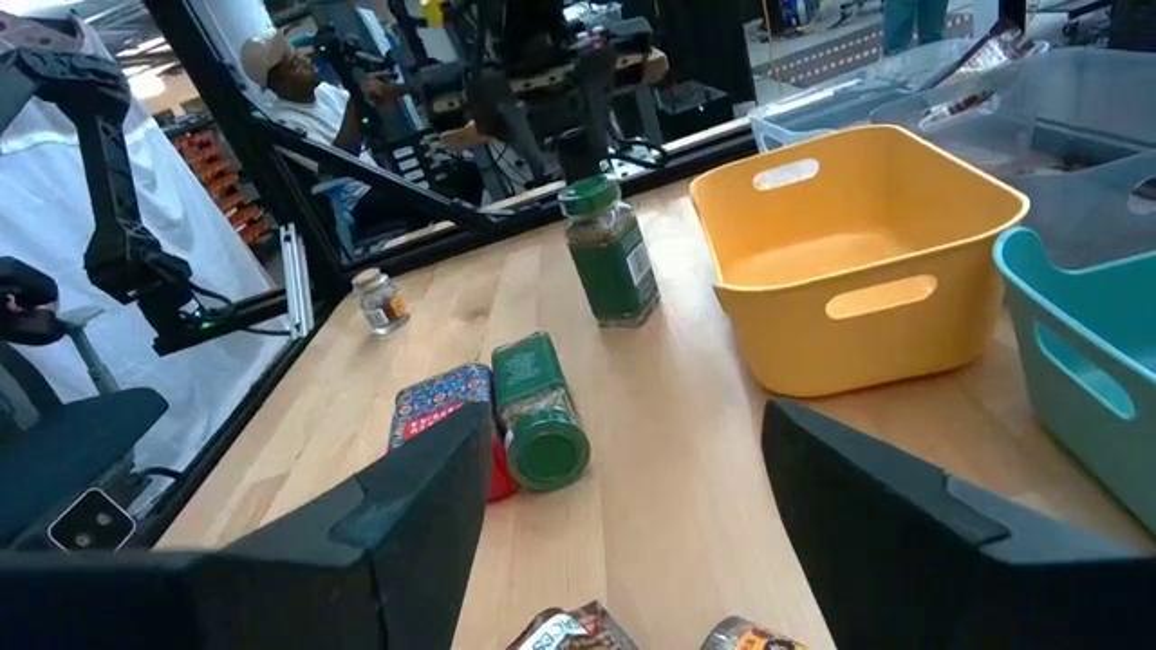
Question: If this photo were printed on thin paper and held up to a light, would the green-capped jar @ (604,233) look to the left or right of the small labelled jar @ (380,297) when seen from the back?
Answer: left

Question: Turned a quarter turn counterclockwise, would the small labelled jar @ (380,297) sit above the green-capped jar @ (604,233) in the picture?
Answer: no

